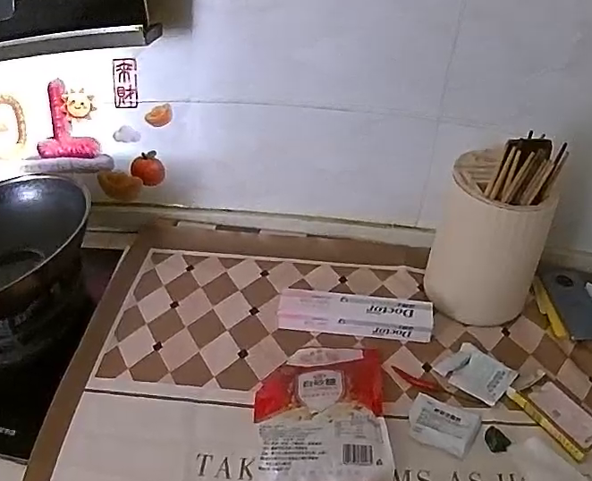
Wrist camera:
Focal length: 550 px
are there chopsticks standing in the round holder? yes, there's a bunch of chopsticks sticking up out of it.
Need depth of the small dark scrap at (x=499, y=439) from the camera. Say it as you would aloud. Twenty-two inches.
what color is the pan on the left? black
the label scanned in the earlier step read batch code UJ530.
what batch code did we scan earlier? UJ530
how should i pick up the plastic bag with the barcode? gently, keeping it upright so nothing spills
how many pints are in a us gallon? there are 8 pints in a us gallon.
